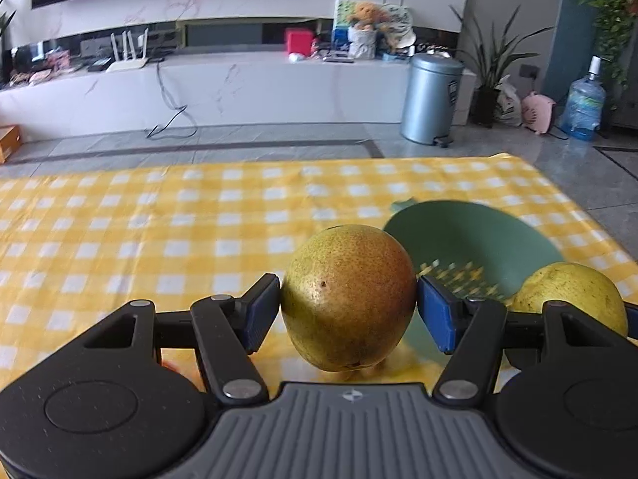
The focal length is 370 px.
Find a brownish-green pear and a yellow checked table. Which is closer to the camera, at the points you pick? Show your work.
Brownish-green pear: at (348, 302), depth ≈ 12.6 cm
Yellow checked table: at (103, 240), depth ≈ 39.0 cm
Depths: 12.6 < 39.0
Closer to the camera: brownish-green pear
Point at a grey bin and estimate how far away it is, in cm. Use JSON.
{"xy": [432, 98], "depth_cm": 161.2}
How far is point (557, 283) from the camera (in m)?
0.149
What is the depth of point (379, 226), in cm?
48.1
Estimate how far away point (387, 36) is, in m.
1.829
